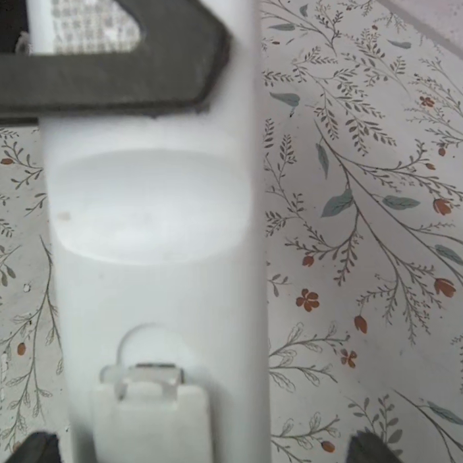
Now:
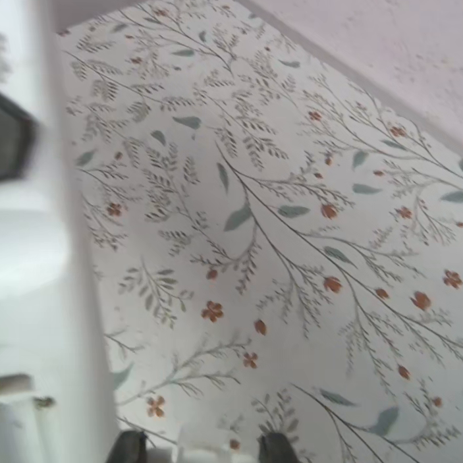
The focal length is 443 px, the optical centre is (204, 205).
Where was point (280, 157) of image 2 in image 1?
[386, 143]
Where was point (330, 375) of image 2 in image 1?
[440, 388]
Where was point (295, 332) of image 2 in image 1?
[400, 334]
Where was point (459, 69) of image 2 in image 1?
out of view
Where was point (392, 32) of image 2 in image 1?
out of view
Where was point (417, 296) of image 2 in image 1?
out of view
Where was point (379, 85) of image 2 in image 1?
out of view
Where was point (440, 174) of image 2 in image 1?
out of view
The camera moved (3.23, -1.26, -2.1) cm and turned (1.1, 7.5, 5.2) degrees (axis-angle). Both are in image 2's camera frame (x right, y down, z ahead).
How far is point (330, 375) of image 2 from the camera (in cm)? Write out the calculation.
In image 1: (440, 388)
Lens distortion: small, but non-square pixels can throw off triangulation
Depth by eye ≈ 32.9 cm
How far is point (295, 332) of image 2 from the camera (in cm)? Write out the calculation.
In image 1: (400, 334)
Lens distortion: small, but non-square pixels can throw off triangulation
Depth by eye ≈ 34.7 cm
